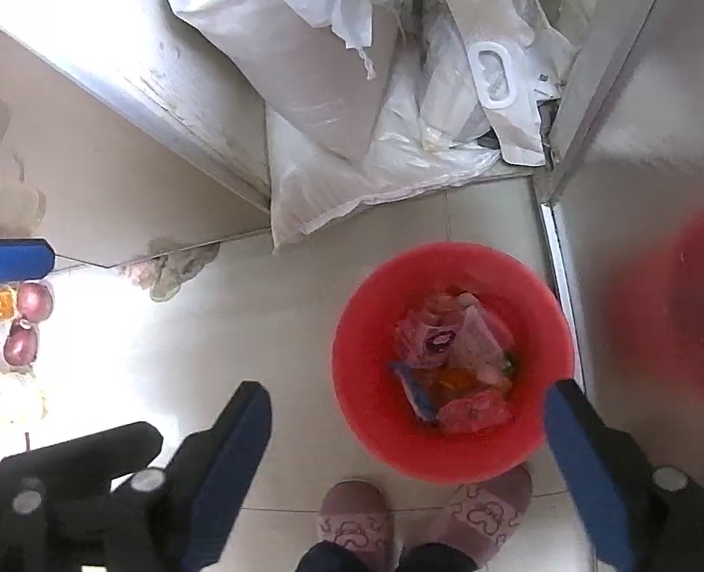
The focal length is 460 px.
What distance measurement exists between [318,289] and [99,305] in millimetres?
444

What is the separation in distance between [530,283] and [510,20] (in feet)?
0.76

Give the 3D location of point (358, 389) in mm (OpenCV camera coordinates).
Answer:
(5, 102, 443)

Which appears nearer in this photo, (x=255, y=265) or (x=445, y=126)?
(x=445, y=126)

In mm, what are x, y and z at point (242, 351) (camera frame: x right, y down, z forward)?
(-170, 101, 688)

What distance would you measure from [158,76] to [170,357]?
1.684 ft

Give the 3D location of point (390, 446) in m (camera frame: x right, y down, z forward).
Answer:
(0.034, 0.151, 0.411)

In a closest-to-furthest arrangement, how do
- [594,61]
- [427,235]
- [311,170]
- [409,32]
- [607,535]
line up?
[607,535] → [594,61] → [409,32] → [311,170] → [427,235]

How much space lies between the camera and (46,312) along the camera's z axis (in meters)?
0.80

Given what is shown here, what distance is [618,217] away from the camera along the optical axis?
1.034 feet

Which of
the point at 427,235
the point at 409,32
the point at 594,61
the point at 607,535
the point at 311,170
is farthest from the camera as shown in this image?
the point at 427,235

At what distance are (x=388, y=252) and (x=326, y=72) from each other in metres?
0.32

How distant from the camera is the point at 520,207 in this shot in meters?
0.61

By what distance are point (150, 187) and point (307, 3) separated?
0.26m

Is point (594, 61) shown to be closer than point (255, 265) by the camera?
Yes

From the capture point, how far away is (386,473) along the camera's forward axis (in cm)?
61.6

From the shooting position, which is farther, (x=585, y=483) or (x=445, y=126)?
(x=445, y=126)

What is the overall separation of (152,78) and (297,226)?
0.27 m

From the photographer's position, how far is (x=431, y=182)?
0.51 m

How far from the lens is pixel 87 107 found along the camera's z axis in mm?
272

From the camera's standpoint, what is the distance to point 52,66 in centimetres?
21.8

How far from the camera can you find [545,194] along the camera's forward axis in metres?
0.50

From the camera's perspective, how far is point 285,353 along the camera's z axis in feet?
2.20
